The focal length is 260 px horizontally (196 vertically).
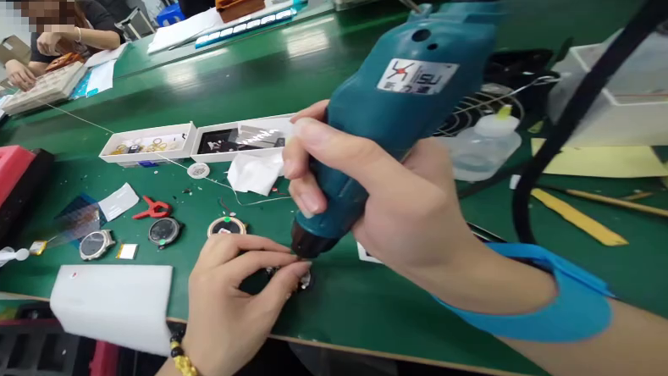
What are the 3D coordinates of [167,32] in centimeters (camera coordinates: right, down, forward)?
(-47.4, -68.6, 67.8)

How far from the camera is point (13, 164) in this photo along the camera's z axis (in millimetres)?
249

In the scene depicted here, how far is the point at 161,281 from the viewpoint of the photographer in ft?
0.892

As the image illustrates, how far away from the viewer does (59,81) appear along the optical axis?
51.7cm

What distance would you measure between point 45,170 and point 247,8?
76.1cm

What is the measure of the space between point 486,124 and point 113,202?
0.436 m

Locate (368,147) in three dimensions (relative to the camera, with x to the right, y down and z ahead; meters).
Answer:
(0.014, -0.023, 0.137)

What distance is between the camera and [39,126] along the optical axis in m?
0.587

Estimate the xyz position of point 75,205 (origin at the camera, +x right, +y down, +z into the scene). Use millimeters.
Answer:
(-404, 60, 331)

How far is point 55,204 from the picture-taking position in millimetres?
332

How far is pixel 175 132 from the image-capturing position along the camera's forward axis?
15.13 inches

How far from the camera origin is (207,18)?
674mm

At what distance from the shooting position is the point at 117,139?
0.363 m

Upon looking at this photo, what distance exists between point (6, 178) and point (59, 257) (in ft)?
0.624

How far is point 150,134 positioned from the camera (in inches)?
14.92
